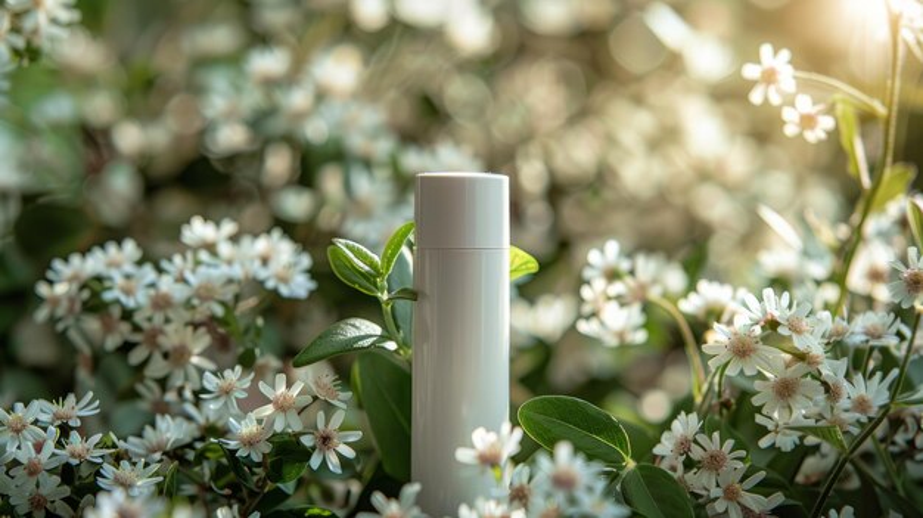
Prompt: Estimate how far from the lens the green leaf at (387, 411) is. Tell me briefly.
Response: It's 49 cm away.

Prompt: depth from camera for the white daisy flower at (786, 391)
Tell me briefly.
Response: 44 cm from the camera.

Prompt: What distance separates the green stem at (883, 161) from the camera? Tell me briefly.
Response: Looks like 50 cm.

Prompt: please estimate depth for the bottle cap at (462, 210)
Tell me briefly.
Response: I'd estimate 44 cm.

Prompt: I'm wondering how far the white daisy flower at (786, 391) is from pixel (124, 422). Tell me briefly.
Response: Roughly 26 cm in a straight line.

